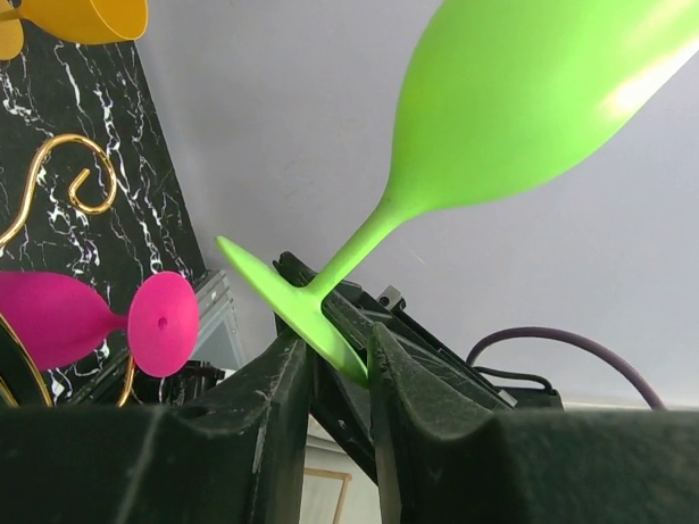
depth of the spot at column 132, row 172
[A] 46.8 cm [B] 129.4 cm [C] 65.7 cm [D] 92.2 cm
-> [C]
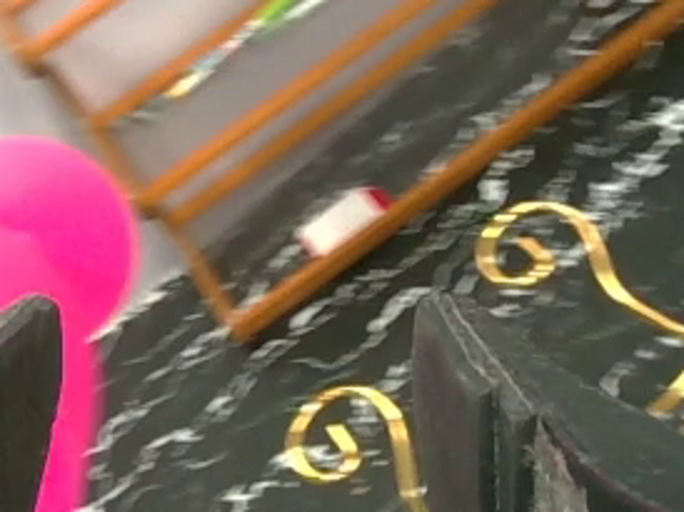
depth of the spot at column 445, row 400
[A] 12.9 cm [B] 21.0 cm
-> [A]
